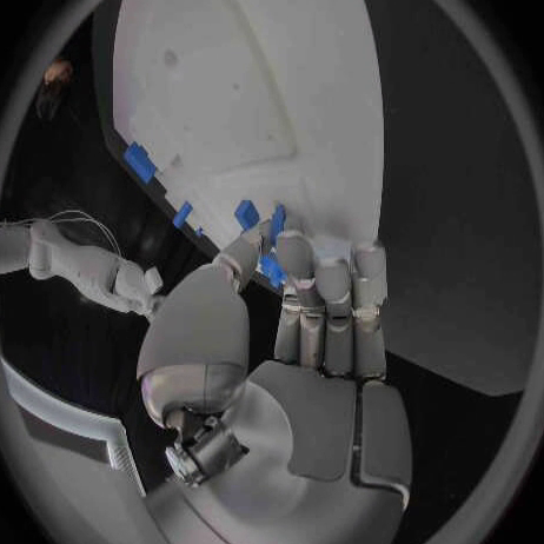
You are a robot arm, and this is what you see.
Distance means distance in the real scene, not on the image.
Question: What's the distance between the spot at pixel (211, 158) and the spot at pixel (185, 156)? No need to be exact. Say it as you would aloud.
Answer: six centimetres

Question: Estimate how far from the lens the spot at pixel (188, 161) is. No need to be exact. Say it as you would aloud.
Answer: sixteen centimetres

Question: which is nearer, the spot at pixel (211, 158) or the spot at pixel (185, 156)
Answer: the spot at pixel (211, 158)

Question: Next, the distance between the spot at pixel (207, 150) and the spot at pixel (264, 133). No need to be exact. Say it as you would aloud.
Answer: six centimetres

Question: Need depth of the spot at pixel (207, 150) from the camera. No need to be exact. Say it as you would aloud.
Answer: eleven centimetres

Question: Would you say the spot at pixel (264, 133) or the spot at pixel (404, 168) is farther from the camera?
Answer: the spot at pixel (264, 133)

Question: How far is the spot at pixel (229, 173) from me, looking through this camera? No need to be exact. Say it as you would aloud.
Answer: fourteen centimetres

